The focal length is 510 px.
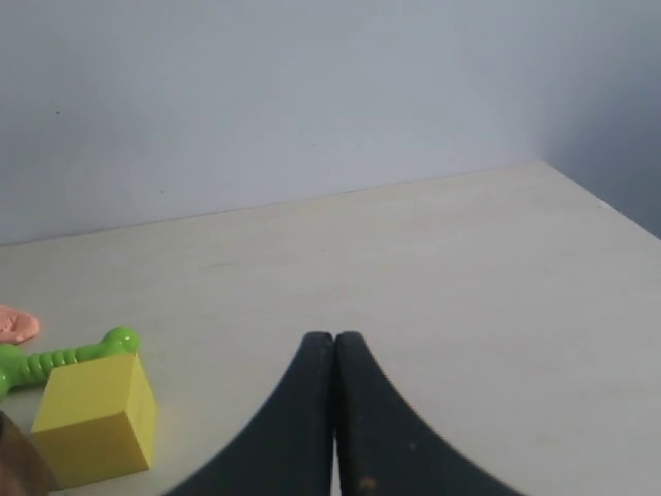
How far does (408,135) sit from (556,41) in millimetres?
222

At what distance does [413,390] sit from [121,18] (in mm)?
505

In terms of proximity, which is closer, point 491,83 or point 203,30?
point 203,30

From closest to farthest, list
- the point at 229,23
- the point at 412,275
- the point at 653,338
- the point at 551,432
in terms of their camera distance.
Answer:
the point at 551,432, the point at 653,338, the point at 412,275, the point at 229,23

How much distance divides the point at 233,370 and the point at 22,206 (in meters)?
0.423

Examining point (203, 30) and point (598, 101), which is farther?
point (598, 101)

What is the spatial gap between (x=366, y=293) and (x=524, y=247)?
0.620 ft

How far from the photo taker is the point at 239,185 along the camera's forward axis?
0.705m

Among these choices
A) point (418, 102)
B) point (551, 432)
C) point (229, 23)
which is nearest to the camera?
point (551, 432)

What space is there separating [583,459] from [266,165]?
1.634 ft

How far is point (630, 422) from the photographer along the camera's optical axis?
35.9 centimetres

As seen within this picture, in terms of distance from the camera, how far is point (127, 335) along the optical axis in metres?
0.460

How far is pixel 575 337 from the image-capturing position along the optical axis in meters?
0.436

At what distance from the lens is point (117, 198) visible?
688 mm

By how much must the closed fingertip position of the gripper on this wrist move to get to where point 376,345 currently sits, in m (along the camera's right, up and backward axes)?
(0.041, -0.071, -0.331)

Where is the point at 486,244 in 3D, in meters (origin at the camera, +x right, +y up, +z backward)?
(0.179, -0.019, -0.576)

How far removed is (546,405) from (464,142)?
0.429 m

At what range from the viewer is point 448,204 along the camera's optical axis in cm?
66.9

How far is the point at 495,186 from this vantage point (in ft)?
2.299

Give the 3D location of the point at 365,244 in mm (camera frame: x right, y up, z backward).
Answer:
(44, -20, -603)

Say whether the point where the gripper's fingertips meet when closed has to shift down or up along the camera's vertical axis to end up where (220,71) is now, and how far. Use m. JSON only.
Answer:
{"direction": "up", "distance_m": 0.224}

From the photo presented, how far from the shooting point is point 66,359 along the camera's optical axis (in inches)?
17.38

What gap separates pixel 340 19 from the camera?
0.616 meters

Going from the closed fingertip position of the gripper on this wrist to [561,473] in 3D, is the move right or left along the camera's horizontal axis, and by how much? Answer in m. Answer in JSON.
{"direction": "right", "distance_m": 0.148}

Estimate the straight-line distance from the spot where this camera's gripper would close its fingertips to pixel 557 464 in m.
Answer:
0.289

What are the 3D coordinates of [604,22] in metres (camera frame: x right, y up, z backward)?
(0.359, 0.266, -0.666)

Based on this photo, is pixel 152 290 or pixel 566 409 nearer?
pixel 566 409
